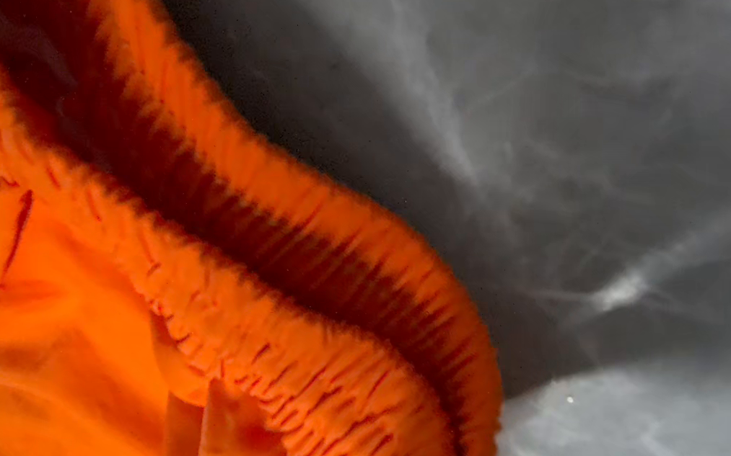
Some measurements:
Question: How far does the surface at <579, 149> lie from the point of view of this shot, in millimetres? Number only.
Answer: 70

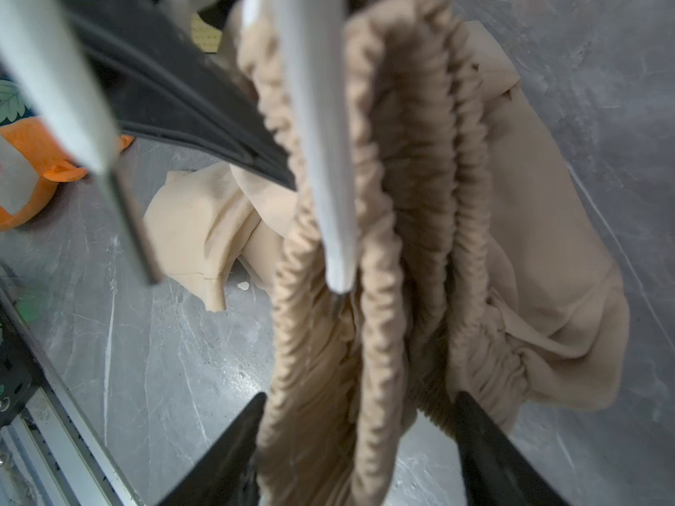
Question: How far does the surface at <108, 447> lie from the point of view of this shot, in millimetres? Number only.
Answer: 297

